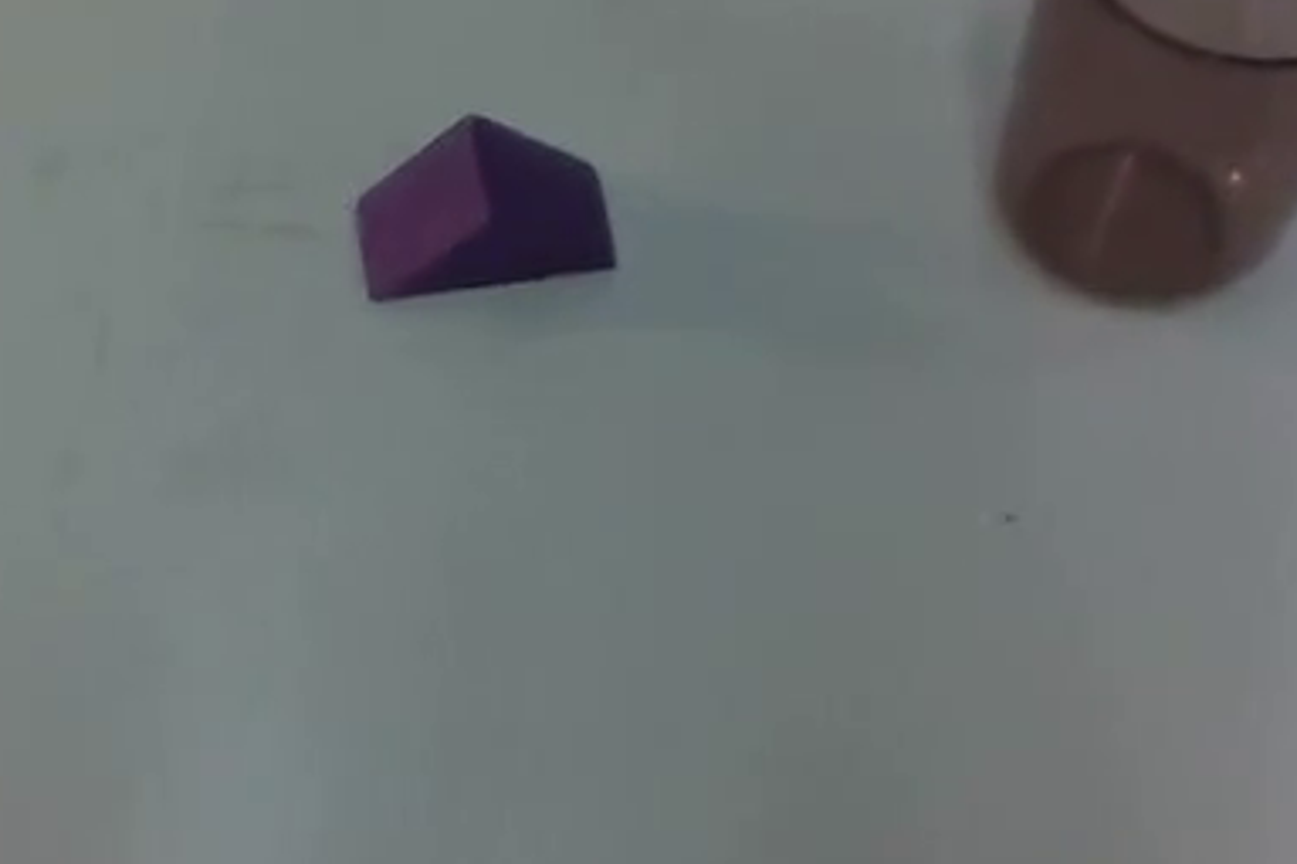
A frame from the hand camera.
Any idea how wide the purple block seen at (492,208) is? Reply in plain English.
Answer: That'd be about 3.7 cm.
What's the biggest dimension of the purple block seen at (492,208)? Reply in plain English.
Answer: 5.7 cm.
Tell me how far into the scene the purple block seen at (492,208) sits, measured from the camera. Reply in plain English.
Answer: 45.7 cm from the camera.
